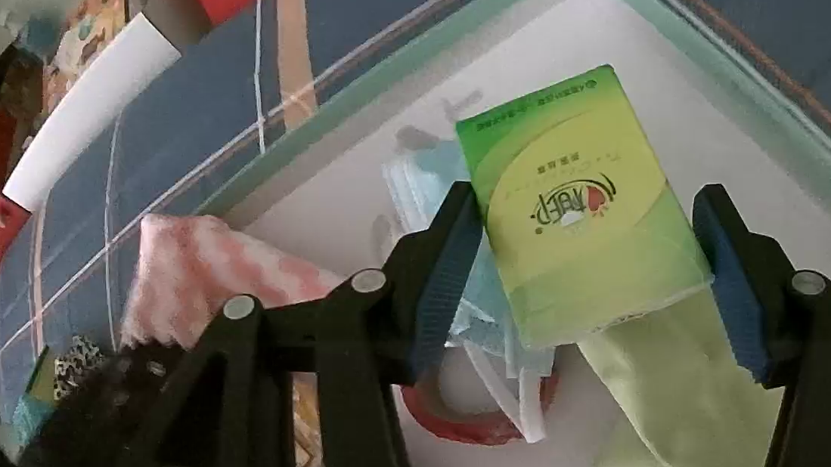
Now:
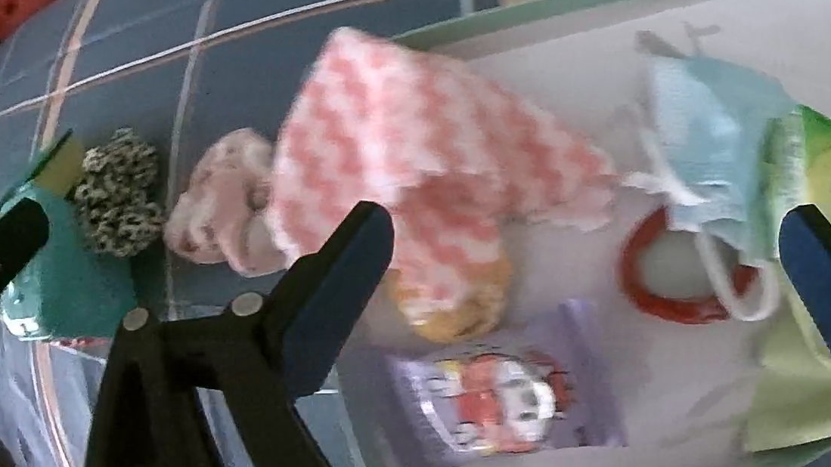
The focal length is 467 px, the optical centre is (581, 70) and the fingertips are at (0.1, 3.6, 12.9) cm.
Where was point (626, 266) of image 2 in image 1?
[419, 394]
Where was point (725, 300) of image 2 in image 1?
[513, 416]
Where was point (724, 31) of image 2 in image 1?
[487, 94]
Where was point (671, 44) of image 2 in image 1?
[429, 132]
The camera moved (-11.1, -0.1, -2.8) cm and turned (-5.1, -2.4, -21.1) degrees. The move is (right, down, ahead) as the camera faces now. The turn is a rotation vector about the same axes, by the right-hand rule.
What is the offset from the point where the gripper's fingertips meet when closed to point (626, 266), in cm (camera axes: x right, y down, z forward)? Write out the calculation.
Same point in image 1: (419, 394)
Lens distortion: too large to triangulate
Estimated depth ~ 17.3 cm
Right of the camera ~ 1.8 cm
Down from the camera ~ 7.8 cm
From the fingertips = (right, down, depth) - fingertips = (1.8, 7.8, 17.3) - (0.1, 3.6, 12.9) = (1.7, 4.2, 4.4) cm
Is that point where the fingertips would close? no
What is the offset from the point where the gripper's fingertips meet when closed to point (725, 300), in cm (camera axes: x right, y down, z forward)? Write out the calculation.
Same point in image 1: (513, 416)
Lens distortion: too large to triangulate
Estimated depth ~ 16.0 cm
Right of the camera ~ 5.6 cm
Down from the camera ~ 9.0 cm
From the fingertips = (right, down, depth) - fingertips = (5.6, 9.0, 16.0) - (0.1, 3.6, 12.9) = (5.5, 5.4, 3.1) cm
Is that point where the fingertips would close? no
